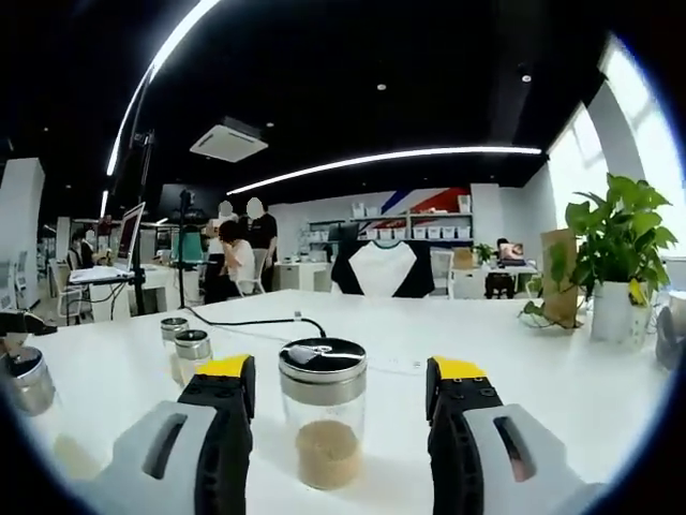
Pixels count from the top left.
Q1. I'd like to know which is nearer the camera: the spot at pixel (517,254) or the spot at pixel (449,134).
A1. the spot at pixel (517,254)

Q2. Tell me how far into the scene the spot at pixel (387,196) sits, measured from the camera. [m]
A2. 5.11 m

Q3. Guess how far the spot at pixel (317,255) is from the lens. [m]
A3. 5.45 m

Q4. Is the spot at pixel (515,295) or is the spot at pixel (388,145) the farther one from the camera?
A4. the spot at pixel (388,145)

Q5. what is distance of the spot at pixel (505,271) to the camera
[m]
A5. 2.07 m

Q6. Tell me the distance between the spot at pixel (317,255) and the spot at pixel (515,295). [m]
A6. 4.28 m

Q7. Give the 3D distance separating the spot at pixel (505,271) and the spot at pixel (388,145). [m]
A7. 2.58 m

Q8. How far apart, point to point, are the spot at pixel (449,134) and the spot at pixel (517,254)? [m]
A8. 1.96 m

